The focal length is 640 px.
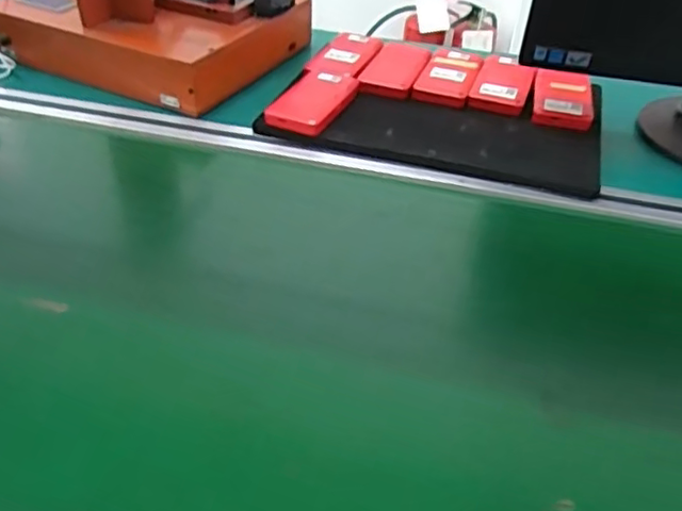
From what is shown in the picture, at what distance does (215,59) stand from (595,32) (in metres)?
0.41

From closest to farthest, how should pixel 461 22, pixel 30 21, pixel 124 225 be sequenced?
pixel 30 21 → pixel 124 225 → pixel 461 22

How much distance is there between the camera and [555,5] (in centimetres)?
65.7

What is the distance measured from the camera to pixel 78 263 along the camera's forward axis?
0.91 meters

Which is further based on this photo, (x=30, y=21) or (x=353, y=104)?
(x=30, y=21)

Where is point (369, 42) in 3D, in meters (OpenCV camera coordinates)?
(0.037, -0.280, 0.835)

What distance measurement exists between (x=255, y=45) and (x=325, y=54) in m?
0.09

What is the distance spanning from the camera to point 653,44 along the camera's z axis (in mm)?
686

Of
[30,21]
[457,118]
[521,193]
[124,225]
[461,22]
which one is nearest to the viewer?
[521,193]

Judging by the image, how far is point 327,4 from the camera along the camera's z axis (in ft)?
6.55

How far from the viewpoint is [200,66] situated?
685 mm

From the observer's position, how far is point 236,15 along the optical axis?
760mm

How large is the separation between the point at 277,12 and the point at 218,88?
140mm

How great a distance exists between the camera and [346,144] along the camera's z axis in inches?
26.39

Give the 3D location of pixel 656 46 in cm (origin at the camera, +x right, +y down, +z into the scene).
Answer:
(34.1, -22.6, 68.7)

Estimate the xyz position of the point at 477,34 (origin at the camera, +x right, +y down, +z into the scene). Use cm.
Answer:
(43.2, -69.7, 200.9)

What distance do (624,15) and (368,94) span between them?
28.2 cm

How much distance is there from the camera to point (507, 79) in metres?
0.76

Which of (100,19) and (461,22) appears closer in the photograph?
(100,19)

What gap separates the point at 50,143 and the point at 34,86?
0.376ft

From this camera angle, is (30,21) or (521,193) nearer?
(521,193)

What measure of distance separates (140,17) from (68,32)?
0.09m

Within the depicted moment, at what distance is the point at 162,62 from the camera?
2.269 ft
